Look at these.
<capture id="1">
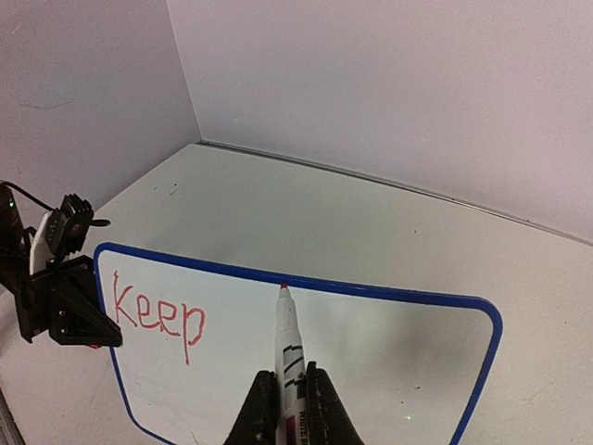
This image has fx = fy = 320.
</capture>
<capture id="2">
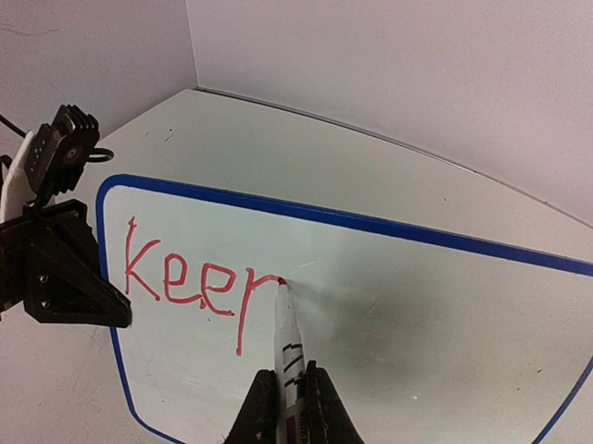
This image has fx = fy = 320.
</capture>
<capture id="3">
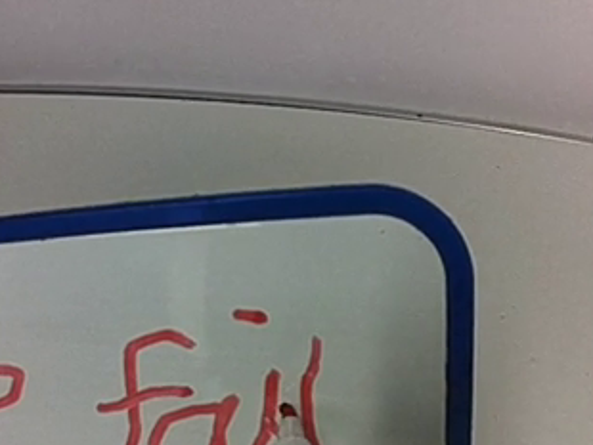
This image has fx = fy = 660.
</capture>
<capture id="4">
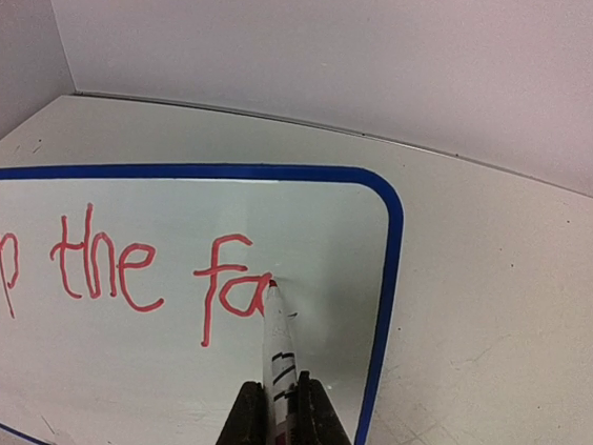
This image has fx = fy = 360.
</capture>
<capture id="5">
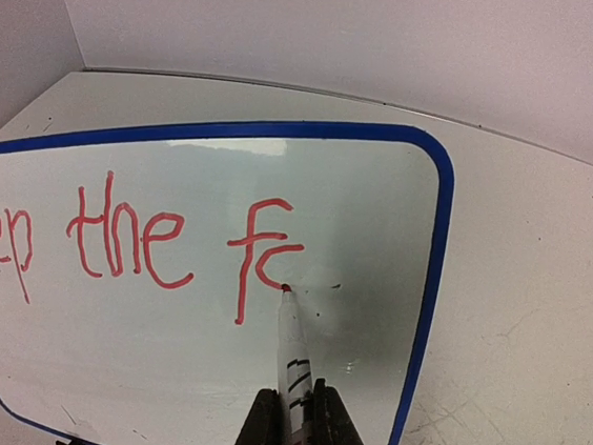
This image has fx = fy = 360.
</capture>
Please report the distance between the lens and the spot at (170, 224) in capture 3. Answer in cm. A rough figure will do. 13 cm
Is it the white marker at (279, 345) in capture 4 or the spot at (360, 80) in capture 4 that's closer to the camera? the white marker at (279, 345) in capture 4
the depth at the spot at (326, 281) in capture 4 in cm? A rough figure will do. 15 cm
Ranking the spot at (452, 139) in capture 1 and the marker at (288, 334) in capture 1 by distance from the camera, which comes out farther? the spot at (452, 139) in capture 1
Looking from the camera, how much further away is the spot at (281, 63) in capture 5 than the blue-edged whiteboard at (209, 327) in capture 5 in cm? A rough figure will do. 41 cm
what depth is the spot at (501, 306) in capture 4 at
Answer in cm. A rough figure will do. 32 cm
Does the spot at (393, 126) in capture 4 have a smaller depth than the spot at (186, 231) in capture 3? no
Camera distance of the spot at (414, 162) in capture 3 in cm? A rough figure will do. 48 cm
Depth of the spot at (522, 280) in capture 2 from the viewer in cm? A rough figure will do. 12 cm
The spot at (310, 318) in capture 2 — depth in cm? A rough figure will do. 15 cm
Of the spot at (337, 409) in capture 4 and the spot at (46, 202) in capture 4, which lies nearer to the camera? the spot at (46, 202) in capture 4
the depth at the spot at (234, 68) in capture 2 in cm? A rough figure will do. 68 cm
